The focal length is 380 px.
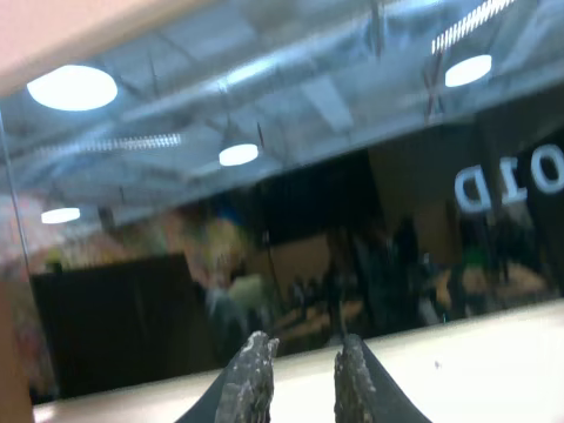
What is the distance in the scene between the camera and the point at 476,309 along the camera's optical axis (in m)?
0.751

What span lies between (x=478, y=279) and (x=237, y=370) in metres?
0.801

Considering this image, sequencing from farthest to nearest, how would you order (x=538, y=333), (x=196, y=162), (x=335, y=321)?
(x=196, y=162), (x=335, y=321), (x=538, y=333)

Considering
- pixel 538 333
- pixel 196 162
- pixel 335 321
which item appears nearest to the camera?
pixel 538 333

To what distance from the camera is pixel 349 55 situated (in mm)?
866

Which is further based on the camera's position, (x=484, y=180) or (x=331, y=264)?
(x=331, y=264)

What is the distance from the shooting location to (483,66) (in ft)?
2.500

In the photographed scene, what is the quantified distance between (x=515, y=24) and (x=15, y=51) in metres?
1.170

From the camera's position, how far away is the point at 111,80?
1.019 m

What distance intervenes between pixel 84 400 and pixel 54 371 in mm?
137

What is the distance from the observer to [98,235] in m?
1.086

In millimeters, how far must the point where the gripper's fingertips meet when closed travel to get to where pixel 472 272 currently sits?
770

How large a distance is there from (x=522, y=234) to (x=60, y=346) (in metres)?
1.215

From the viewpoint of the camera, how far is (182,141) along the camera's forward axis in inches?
39.58

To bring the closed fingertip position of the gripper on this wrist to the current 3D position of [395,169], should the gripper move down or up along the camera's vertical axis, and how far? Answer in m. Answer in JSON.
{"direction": "up", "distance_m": 0.126}

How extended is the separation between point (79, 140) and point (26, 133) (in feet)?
0.593

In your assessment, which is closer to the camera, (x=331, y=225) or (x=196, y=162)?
(x=331, y=225)

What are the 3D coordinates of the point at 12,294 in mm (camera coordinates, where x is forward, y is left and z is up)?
(1138, 769, -237)

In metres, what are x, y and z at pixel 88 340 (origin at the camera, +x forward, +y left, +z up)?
(1.081, 0.528, -0.354)

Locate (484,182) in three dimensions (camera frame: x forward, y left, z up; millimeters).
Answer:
(751, -416, 59)

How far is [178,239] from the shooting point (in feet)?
3.290

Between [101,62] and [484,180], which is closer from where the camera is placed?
[484,180]

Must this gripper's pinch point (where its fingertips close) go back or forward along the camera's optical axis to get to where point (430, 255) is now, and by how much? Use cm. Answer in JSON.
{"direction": "forward", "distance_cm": 69.0}

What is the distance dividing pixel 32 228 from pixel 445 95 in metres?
1.175

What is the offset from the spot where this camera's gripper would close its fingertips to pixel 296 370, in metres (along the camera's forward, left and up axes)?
(0.754, -0.028, -0.320)

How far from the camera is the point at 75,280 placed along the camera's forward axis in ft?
3.630

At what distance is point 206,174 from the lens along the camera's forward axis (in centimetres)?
98.2
